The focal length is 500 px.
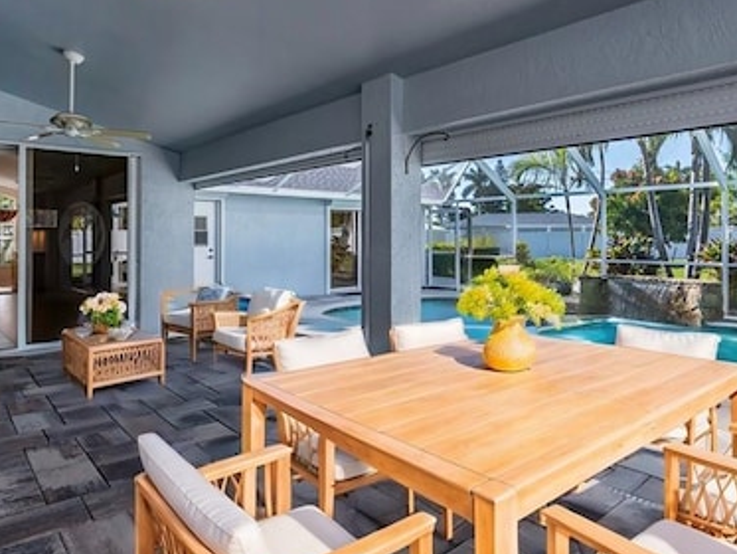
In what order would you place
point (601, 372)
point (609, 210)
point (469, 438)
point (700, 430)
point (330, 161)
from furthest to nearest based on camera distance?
point (609, 210) > point (330, 161) > point (700, 430) > point (601, 372) > point (469, 438)

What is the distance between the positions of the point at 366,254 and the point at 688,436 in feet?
8.78

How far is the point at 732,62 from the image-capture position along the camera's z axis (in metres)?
2.52

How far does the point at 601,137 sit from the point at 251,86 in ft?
9.86

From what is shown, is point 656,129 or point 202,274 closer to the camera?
point 656,129

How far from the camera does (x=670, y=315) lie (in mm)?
8065

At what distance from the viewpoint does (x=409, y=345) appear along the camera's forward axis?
2.68m

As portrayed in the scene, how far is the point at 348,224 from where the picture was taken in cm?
1186

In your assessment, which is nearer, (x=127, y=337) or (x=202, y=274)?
(x=127, y=337)

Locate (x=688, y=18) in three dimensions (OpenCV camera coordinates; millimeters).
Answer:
(1667, -1357, 2623)

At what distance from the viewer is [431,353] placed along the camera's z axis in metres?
2.44

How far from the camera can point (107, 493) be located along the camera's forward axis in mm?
2542

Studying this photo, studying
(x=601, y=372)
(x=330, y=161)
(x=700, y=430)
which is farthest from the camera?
(x=330, y=161)

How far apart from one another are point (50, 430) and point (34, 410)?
529 millimetres

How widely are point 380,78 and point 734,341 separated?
6.38 metres

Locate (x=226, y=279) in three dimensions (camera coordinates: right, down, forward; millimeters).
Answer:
(-2761, 29, 9586)

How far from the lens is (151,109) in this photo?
5405 mm

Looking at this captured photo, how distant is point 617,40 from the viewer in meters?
2.88

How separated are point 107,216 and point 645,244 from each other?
8.20 m

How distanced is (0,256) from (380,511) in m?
12.8

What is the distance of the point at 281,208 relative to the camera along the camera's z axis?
10.6 metres

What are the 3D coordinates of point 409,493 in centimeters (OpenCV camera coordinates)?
(18, 97, 236)

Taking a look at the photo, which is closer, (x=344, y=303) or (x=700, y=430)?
(x=700, y=430)
